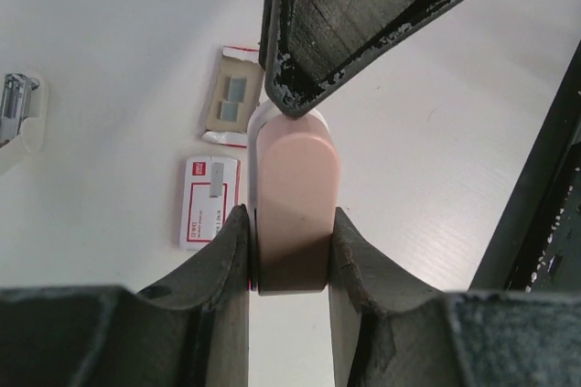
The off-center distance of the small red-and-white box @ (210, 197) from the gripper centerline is 6 cm left.
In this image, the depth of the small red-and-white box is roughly 28 cm.
